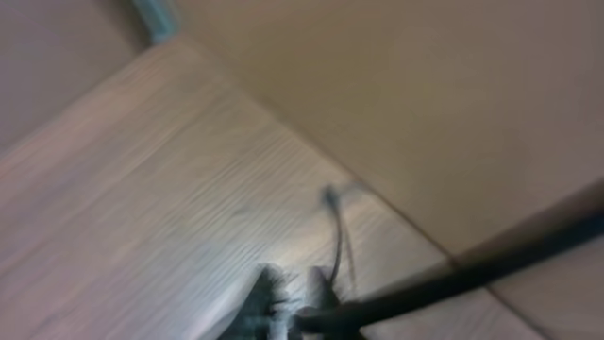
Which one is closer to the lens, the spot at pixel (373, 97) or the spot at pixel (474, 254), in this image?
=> I'd say the spot at pixel (373, 97).
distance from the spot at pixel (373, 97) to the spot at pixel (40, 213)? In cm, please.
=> About 42.6 centimetres apart.
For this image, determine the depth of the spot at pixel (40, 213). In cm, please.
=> The depth is 38.2 centimetres.
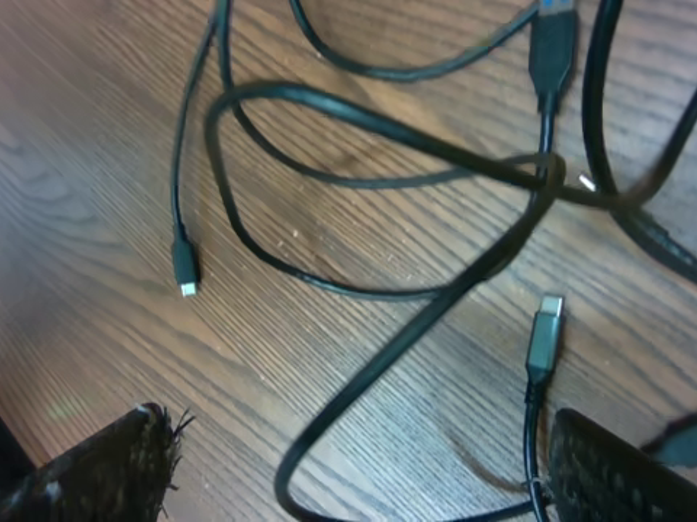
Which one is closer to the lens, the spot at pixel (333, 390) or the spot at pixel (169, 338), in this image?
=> I'd say the spot at pixel (333, 390).
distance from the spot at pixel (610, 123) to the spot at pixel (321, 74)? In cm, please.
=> About 13.1 centimetres apart.
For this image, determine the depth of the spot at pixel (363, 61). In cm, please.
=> The depth is 21.7 centimetres.
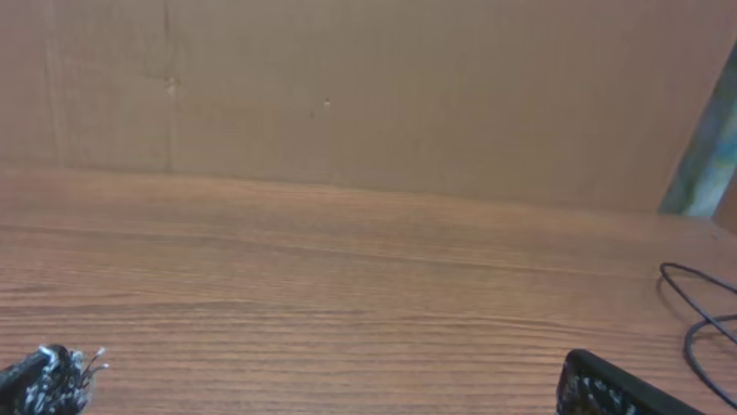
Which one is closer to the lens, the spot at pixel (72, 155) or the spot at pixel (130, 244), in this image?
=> I'd say the spot at pixel (130, 244).
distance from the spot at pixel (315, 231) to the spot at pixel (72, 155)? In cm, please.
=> About 34.4 centimetres apart.
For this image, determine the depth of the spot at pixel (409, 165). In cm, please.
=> The depth is 64.1 centimetres.
